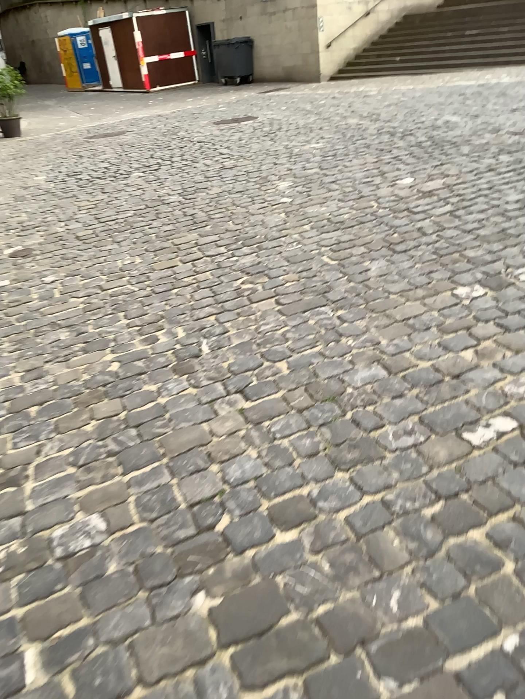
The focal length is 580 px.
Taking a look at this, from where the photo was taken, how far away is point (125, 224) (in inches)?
195

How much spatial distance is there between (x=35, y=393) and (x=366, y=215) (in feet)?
8.74

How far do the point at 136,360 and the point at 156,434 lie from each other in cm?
60

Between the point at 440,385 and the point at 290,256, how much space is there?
5.46 feet

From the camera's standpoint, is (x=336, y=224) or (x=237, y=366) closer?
(x=237, y=366)

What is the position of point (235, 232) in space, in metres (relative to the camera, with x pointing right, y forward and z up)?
(-0.21, 4.30, 0.85)

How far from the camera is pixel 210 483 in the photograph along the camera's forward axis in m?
1.97

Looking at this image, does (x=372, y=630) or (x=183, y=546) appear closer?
(x=372, y=630)

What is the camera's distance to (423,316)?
2.78m

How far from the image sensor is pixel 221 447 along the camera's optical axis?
212cm

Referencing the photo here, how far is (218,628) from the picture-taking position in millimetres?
1492

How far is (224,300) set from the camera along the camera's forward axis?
3213mm

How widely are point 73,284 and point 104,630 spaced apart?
2.63m

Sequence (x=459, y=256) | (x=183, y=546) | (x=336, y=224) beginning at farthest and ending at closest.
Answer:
1. (x=336, y=224)
2. (x=459, y=256)
3. (x=183, y=546)

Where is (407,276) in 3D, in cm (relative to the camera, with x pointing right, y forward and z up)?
(79, 321, 39)

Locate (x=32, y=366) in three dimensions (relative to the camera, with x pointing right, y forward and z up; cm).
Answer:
(-112, 283, -9)

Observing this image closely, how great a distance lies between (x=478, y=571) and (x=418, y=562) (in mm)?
154

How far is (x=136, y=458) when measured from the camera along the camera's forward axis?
213 cm

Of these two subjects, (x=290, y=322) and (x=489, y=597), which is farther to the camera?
(x=290, y=322)

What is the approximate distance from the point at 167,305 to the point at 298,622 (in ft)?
6.89

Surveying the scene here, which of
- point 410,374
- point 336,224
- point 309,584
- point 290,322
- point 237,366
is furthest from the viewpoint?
point 336,224

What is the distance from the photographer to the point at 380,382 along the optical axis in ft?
7.72

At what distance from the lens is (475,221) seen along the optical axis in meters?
3.80
